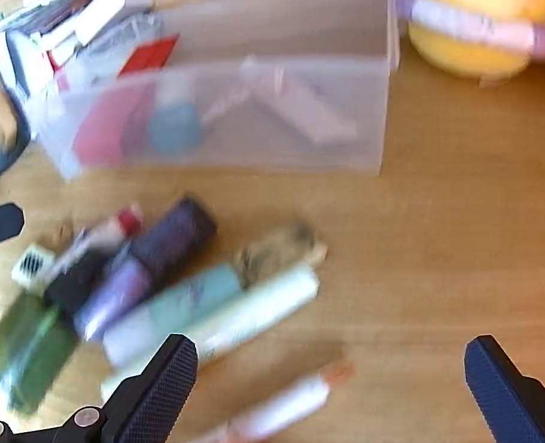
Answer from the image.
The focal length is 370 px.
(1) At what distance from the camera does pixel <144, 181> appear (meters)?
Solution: Depth: 0.250m.
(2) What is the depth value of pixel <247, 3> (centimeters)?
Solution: Looks like 28.6cm.
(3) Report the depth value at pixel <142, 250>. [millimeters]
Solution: Estimated at 170mm.
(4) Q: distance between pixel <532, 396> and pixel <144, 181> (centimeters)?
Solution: 24.9cm
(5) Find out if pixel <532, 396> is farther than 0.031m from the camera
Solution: Yes
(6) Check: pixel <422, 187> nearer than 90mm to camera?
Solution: No
